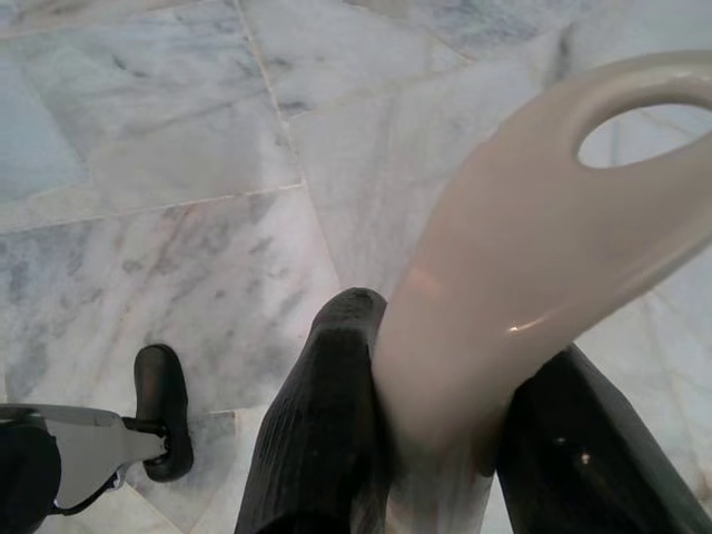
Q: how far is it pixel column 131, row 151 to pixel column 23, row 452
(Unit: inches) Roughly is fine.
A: approx 20 inches
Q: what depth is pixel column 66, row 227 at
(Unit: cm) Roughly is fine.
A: Approximately 71 centimetres.
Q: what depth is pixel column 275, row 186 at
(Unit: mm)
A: It's roughly 691 millimetres from the lens.
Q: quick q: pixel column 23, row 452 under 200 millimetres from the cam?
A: No.
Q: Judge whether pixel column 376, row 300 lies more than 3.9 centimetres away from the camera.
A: Yes.
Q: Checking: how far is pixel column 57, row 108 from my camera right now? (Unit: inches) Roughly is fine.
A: Close to 28 inches.
